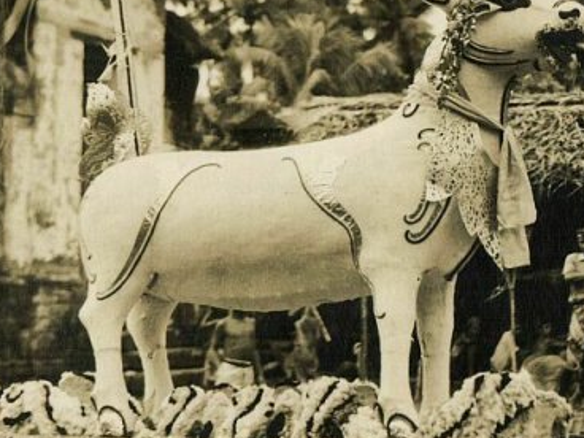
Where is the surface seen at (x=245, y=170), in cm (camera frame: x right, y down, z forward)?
(-16, -17, 477)

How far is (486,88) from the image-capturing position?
14.9 ft

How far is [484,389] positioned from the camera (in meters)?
4.13

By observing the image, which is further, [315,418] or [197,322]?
[197,322]

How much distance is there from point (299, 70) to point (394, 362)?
21.9 feet

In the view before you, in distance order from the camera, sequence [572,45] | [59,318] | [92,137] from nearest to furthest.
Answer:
[572,45] < [92,137] < [59,318]

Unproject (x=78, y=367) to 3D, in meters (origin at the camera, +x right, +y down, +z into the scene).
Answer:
(-1.44, 1.00, 9.37)

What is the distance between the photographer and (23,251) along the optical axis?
9.57 metres

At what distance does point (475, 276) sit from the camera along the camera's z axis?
32.1 feet

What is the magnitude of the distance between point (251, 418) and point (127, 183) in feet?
3.33

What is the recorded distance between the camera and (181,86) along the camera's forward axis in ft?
35.6

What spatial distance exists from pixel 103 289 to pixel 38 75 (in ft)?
16.9

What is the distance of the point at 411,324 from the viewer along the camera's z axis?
445 centimetres

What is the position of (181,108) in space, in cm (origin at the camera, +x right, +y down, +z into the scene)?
(-85, -86, 1078)

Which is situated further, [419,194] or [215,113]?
[215,113]

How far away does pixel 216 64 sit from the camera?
11375mm

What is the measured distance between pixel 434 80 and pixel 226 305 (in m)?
1.12

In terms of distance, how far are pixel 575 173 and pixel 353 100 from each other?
1.54 metres

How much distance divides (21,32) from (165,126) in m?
1.44

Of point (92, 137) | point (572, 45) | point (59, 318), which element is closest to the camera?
point (572, 45)

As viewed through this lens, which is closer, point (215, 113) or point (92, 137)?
point (92, 137)

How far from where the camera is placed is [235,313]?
379 inches

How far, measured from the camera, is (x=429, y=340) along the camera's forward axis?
469 cm
